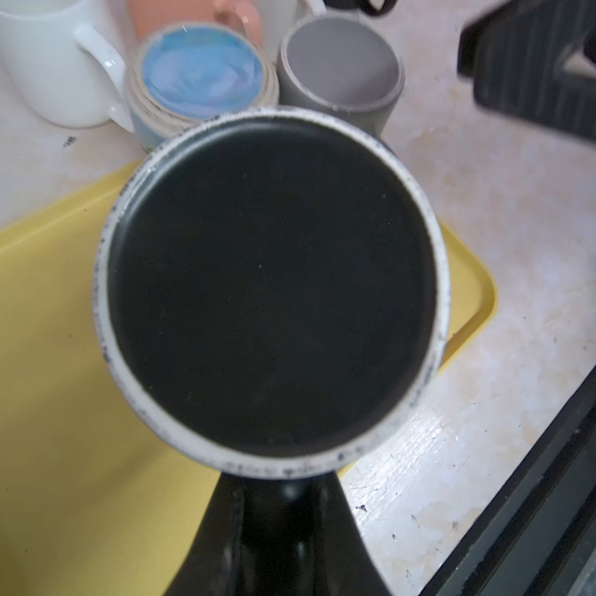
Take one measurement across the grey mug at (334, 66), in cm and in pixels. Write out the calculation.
Real span: about 7.4 cm
Edge pixels: (280, 48), (401, 90)
Span in pixels = sqrt((401 - 280)^2 + (90 - 48)^2) = 128 px
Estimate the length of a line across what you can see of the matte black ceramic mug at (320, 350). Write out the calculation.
Real span: about 7.0 cm
Edge pixels: (103, 352), (442, 350)
Span in pixels = sqrt((442 - 103)^2 + (352 - 350)^2) = 339 px
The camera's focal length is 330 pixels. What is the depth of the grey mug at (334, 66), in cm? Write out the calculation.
Distance from the camera = focal length * real span / span in pixels = 330 * 7.4 / 128 = 19.1 cm
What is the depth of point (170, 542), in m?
0.20
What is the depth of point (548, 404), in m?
0.26
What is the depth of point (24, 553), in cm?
19.1
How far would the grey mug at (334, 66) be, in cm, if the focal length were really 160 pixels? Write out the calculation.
Distance from the camera = focal length * real span / span in pixels = 160 * 7.4 / 128 = 9.2 cm
